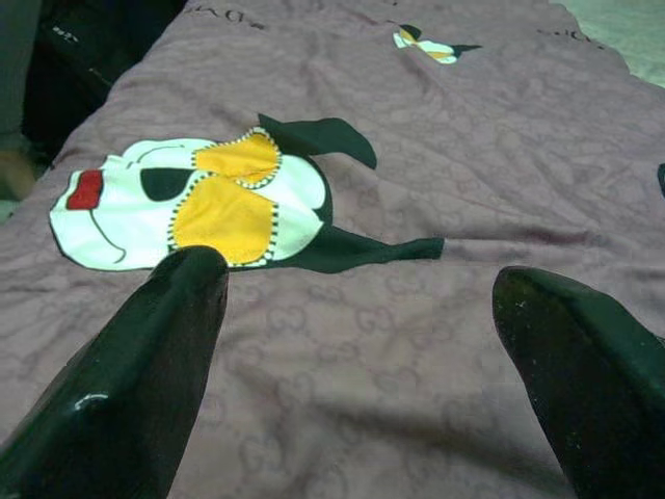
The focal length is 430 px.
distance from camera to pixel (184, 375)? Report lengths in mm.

76 millimetres

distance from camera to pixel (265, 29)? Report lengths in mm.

566 millimetres

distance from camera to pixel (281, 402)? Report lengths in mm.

151 millimetres

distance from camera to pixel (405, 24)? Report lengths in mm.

625 millimetres

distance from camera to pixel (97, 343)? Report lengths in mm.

63 millimetres

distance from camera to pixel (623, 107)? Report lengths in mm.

436 millimetres

